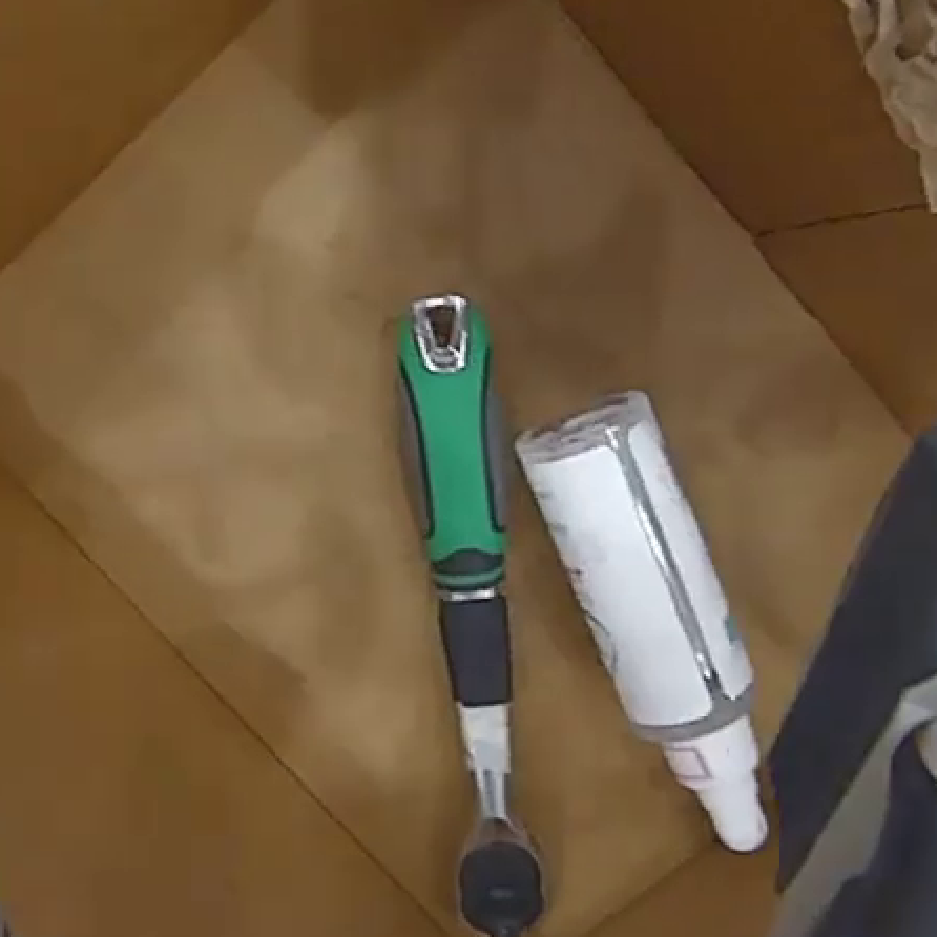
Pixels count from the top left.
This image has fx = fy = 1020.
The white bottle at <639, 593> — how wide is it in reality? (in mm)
37

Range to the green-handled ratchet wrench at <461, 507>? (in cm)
29.0

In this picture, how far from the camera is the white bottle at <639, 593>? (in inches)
10.7

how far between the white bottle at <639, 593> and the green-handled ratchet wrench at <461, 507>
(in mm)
55

